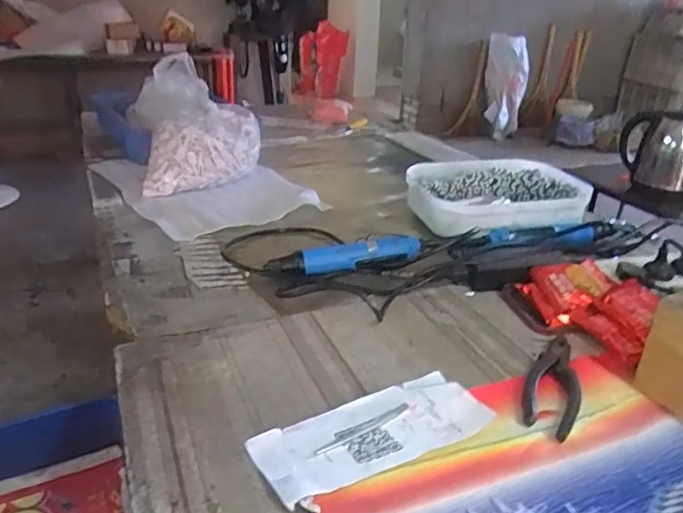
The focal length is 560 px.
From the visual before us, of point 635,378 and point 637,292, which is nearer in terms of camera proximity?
point 635,378

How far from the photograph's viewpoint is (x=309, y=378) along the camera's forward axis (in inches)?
21.53

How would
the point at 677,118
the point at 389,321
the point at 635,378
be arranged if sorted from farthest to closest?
the point at 677,118, the point at 389,321, the point at 635,378

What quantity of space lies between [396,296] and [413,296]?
22 millimetres

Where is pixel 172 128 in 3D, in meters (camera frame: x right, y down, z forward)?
(-0.310, -0.234, 1.020)

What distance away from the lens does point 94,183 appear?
108.0cm

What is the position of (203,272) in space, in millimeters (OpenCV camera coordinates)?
(-185, 22, 745)

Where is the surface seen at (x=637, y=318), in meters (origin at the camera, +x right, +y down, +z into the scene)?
(0.331, 0.069, 0.620)

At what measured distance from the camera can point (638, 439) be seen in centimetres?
49.2

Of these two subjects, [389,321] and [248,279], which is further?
[248,279]

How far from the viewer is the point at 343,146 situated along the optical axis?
1438mm

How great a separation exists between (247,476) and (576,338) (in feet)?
1.310

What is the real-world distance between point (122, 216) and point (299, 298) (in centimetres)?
42.8

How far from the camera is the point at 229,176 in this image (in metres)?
1.049

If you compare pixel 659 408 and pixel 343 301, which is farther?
pixel 343 301

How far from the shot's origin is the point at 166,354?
1.856ft

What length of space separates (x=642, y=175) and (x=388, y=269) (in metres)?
1.153

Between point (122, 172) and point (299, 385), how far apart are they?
2.603ft

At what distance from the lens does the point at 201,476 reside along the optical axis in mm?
430

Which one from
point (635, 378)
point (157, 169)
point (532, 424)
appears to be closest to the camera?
point (532, 424)

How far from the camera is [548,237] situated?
825 millimetres

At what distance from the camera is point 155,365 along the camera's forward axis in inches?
21.59

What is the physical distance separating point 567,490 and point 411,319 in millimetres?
262
